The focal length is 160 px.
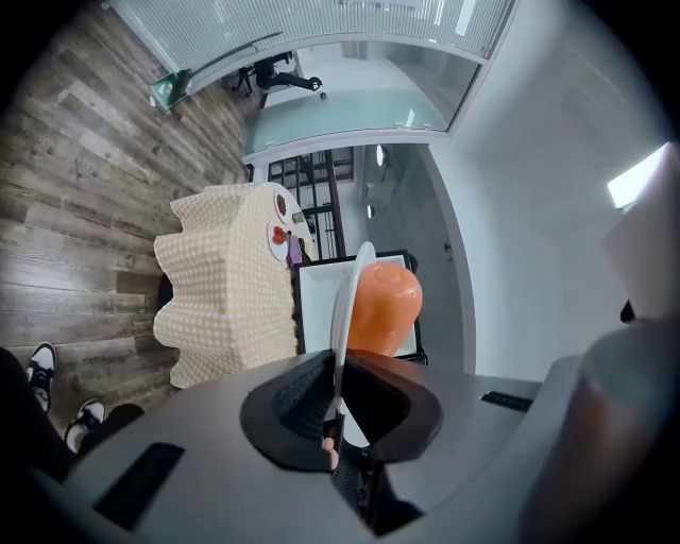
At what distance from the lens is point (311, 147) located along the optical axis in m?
1.362

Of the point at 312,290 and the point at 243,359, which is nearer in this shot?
the point at 243,359

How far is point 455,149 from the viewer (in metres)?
1.392

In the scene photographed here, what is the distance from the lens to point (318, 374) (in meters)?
0.086

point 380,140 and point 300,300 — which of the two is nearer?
point 300,300

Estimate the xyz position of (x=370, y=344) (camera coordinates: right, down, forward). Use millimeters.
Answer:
(23, 52, 107)

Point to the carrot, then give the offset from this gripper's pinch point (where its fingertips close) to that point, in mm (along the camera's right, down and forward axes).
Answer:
(384,309), offset (23, -28, -6)

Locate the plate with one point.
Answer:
(345, 309)

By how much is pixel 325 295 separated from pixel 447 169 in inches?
73.17

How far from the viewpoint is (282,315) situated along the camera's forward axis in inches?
18.94

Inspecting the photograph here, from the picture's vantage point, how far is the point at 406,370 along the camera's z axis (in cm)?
7.2

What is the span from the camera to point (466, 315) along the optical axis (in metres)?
1.249

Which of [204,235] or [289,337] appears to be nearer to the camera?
[204,235]

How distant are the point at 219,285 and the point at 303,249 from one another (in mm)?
491

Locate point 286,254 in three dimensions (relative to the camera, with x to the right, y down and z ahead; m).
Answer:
(-0.188, -0.064, 0.562)

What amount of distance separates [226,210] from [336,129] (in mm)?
1597

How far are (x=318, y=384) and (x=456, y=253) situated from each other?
1.739 meters

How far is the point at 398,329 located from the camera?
10.6 cm

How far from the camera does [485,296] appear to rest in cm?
115.5
